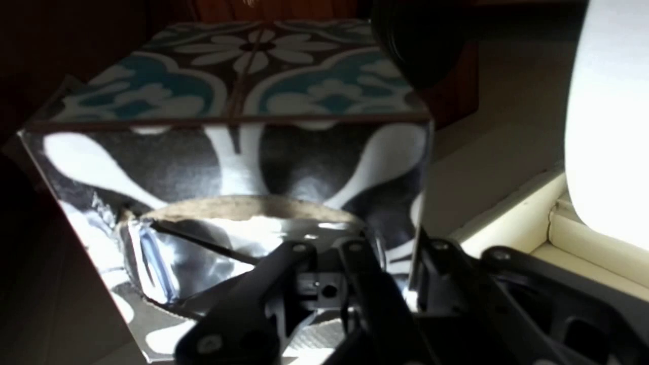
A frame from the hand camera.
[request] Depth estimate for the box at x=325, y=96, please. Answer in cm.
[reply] Approximately 11.6 cm.
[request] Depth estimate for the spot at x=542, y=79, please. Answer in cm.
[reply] Approximately 67.3 cm.
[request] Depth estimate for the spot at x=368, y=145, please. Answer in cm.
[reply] Approximately 10.5 cm.
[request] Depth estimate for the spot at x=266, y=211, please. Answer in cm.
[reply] Approximately 11.7 cm.
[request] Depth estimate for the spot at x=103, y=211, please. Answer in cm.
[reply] Approximately 11.6 cm.
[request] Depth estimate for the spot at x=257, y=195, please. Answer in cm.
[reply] Approximately 11.4 cm.
